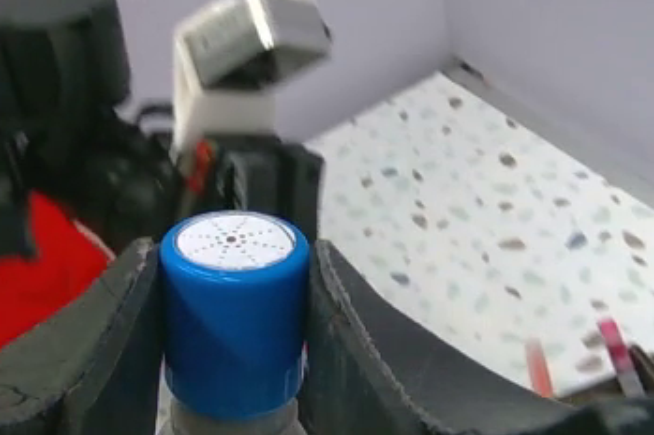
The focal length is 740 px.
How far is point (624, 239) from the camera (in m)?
0.63
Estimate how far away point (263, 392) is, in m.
0.13
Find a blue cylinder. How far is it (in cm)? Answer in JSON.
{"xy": [233, 265], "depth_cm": 12.4}
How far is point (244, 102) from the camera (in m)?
0.29
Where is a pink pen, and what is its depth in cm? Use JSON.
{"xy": [624, 368], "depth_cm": 38.3}
